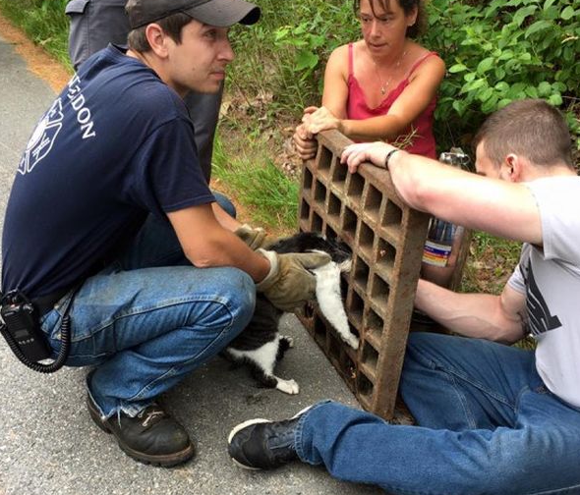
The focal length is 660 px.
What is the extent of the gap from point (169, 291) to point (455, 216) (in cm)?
92

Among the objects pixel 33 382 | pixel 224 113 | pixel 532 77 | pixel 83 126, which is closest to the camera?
pixel 83 126

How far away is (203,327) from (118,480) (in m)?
0.59

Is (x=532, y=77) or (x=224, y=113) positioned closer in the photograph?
(x=532, y=77)

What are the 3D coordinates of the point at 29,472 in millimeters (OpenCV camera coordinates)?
(-860, 746, 2171)

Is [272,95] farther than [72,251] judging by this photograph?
Yes

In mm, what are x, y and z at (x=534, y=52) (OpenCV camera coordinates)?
(1203, -961, 3276)

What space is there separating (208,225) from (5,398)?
1131 mm

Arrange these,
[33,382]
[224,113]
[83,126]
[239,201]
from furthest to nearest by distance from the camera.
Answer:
1. [224,113]
2. [239,201]
3. [33,382]
4. [83,126]

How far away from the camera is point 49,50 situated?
6161mm

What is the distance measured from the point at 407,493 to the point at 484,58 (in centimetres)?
234

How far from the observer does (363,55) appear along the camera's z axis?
3.17 meters

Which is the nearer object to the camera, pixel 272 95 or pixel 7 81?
pixel 272 95

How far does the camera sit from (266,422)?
2.26 meters

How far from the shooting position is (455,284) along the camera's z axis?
276 centimetres

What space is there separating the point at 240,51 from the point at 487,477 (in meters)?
3.93

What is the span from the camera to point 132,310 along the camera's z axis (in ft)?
6.96

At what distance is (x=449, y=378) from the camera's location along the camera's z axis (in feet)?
7.61

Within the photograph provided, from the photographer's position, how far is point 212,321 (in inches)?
83.3

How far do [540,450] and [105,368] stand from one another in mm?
1426

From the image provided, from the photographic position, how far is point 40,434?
91.6 inches

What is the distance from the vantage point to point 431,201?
193 centimetres

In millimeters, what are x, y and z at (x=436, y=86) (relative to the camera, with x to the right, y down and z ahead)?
(690, -754, 3118)
